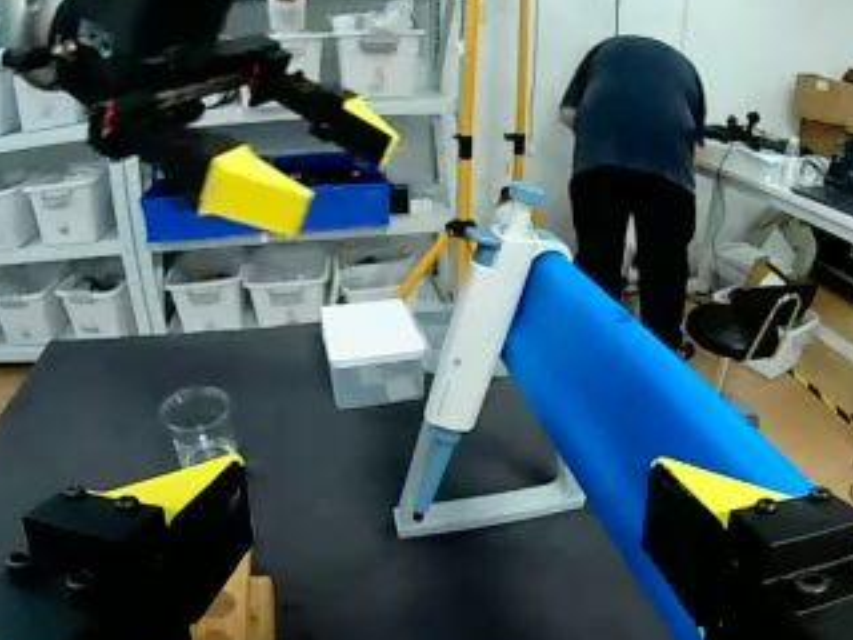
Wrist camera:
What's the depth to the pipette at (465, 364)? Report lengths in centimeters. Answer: Estimated at 30.3 cm.
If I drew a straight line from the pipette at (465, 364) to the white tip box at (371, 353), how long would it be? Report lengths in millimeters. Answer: Close to 301 mm.
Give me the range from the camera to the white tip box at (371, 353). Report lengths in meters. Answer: Close to 0.587 m.
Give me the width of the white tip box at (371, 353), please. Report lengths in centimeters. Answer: It's about 10.7 cm across.
